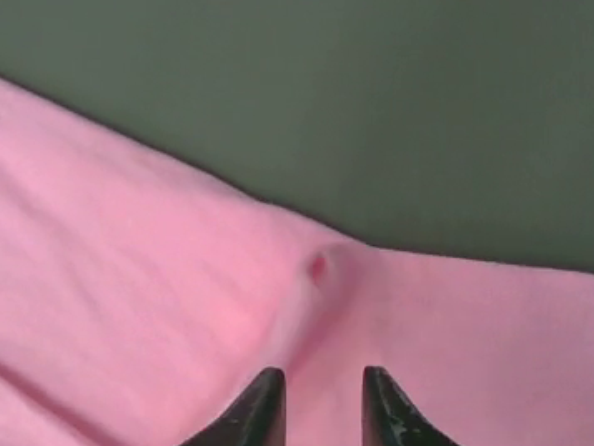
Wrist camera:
Distance from the jaw tips to the small pucker along the approach axis in centimetres? Answer in a sentence.

The approach depth from the fingertips to the small pucker is about 7.0 centimetres.

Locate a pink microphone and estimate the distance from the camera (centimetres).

This photo doesn't show any pink microphone.

Does the end effector need a leftward or rightward shift to align with the cloth near (57,218)? Answer in a sentence.

Measured against the claw, the cloth near (57,218) lies left.

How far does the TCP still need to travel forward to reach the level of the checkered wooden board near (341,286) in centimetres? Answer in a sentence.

I can't answer that: there isn't a checkered wooden board in the photo.

